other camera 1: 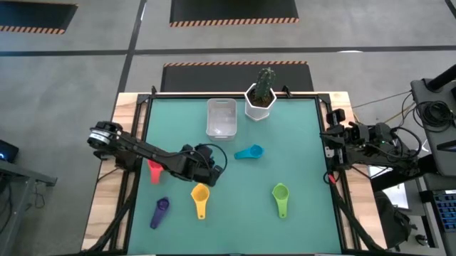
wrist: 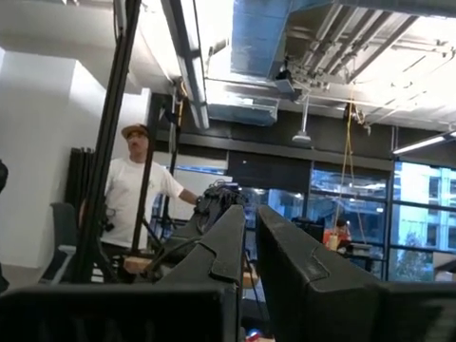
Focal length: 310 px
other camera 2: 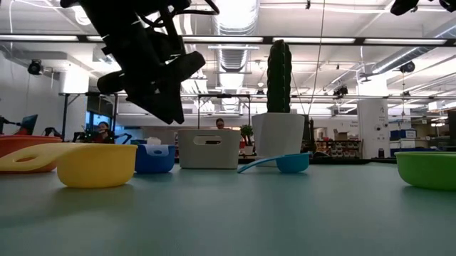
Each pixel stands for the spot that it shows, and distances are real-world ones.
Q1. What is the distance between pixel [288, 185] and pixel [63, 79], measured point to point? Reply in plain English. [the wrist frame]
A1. The Euclidean distance from pixel [288, 185] to pixel [63, 79] measures 338 cm.

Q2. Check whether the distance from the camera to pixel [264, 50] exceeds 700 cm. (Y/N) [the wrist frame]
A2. N

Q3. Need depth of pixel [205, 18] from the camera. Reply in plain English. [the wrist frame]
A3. In camera coordinates, pixel [205, 18] has a depth of 298 cm.

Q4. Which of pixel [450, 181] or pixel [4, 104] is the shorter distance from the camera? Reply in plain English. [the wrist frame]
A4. Depth-wise, of pixel [450, 181] and pixel [4, 104], the nearer is pixel [4, 104].

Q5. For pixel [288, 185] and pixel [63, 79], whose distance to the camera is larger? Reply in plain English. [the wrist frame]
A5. From the camera's viewpoint, the farther of pixel [288, 185] and pixel [63, 79] is pixel [288, 185].

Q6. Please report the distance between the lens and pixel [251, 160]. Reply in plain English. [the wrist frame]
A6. Pixel [251, 160] is at a depth of 481 cm.

